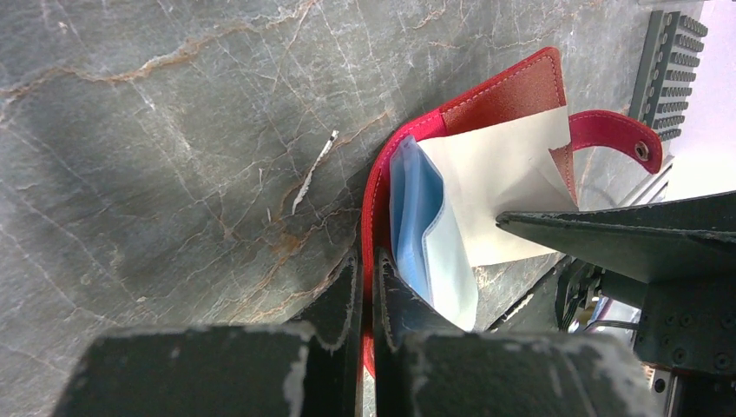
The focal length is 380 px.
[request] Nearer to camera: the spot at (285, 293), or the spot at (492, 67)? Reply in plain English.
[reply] The spot at (285, 293) is the nearer one.
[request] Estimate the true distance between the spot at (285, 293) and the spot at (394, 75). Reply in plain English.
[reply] About 9.7 centimeters apart.
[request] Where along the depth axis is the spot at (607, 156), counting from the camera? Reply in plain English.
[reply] Close to 36.3 centimeters.
